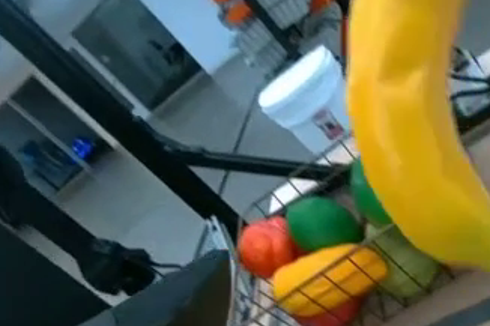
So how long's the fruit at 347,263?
10.9 cm
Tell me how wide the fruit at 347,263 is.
5.5 cm
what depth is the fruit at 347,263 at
45.8 cm
